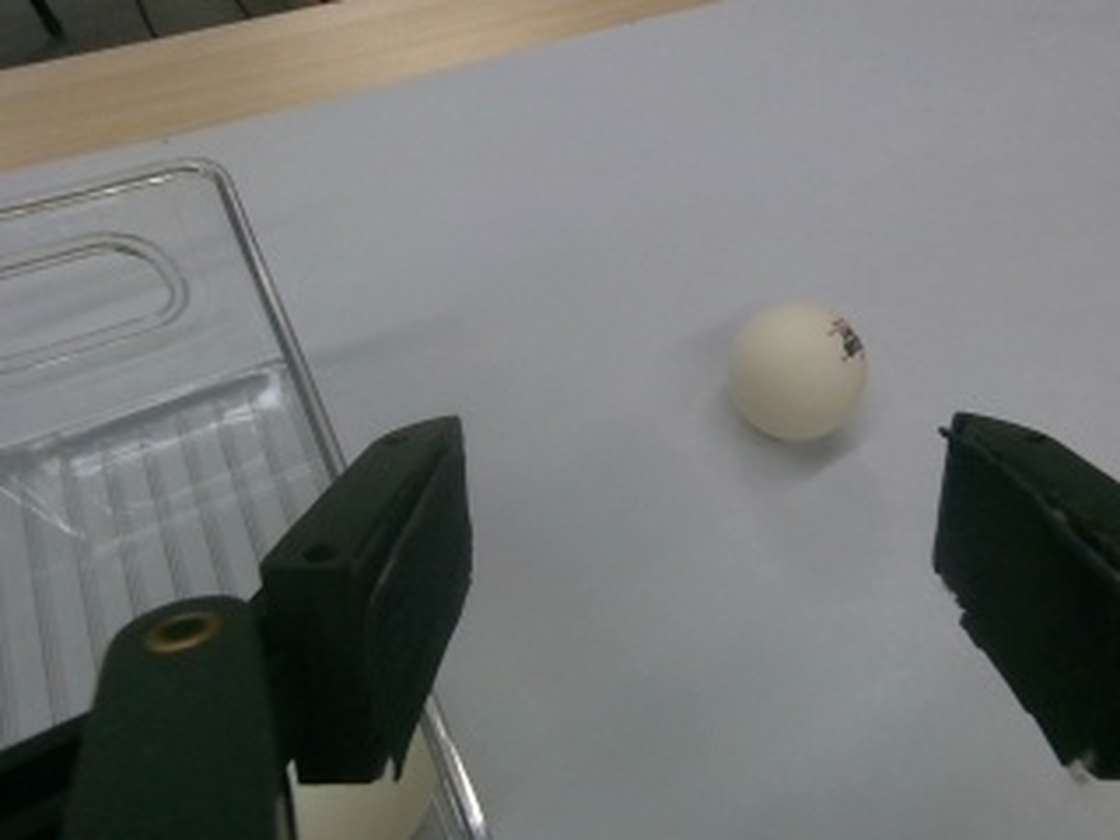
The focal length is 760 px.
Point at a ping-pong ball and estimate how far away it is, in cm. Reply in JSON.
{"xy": [796, 376], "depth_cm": 20.5}
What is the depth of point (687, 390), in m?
0.240
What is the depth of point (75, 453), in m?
0.210
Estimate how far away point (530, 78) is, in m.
0.315
